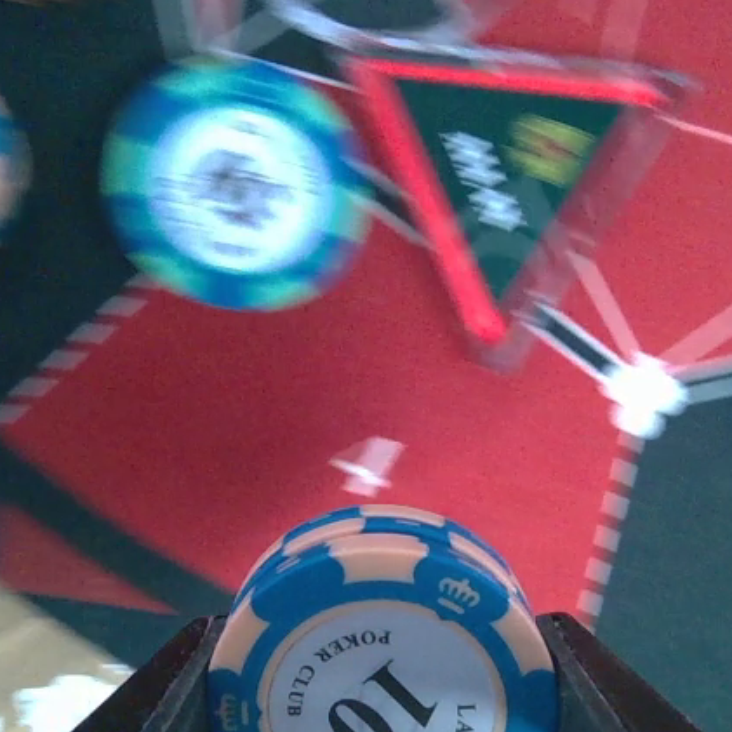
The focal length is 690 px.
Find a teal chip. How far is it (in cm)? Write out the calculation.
Pixel: (235, 190)
Endpoints: (234, 63), (234, 308)
Span in the image = 308 − 63 = 245 px
Real span ≈ 4.1 cm
Distance = focal length × real span ÷ span in the image = 690 × 4.1 ÷ 245 = 11.5 cm
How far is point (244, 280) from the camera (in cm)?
11.7
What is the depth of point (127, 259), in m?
0.130
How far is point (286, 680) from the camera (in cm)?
7.5
